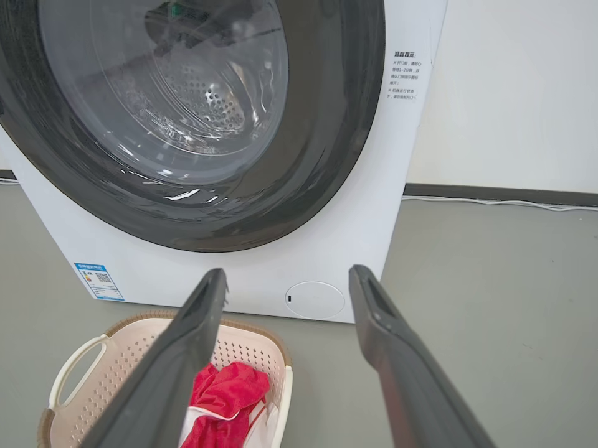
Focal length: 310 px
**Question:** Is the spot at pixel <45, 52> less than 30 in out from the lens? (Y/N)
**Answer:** Y

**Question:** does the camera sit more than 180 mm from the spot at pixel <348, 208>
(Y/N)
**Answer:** Y

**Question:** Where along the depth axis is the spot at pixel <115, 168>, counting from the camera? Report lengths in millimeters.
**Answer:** 426

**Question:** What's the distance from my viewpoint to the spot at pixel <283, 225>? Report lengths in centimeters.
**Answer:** 41.8

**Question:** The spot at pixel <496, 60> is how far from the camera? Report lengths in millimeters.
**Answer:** 709

